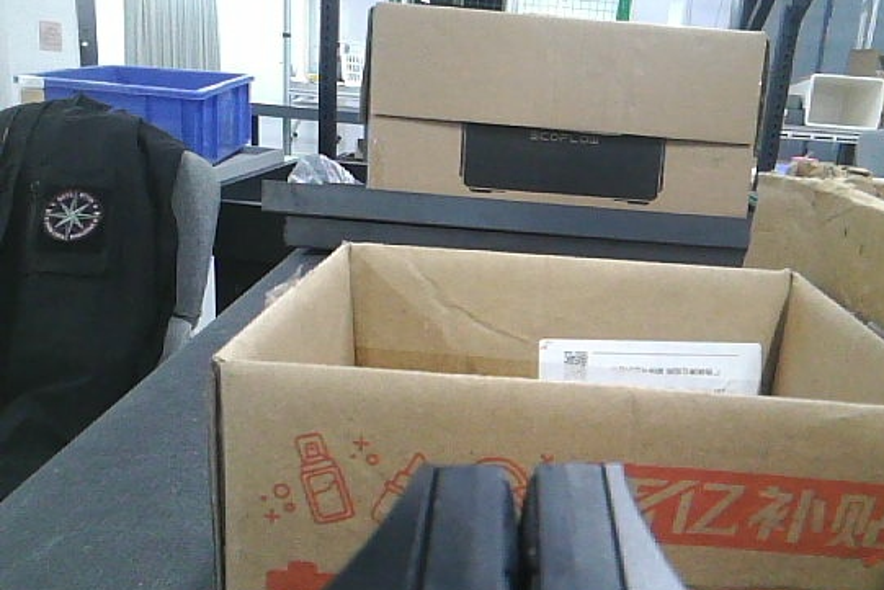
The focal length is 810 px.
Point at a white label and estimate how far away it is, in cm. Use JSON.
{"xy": [721, 368], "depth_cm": 35.8}
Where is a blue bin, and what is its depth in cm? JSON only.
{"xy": [201, 107], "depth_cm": 152.9}
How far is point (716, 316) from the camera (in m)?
0.36
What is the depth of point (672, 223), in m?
0.98
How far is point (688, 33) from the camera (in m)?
0.95
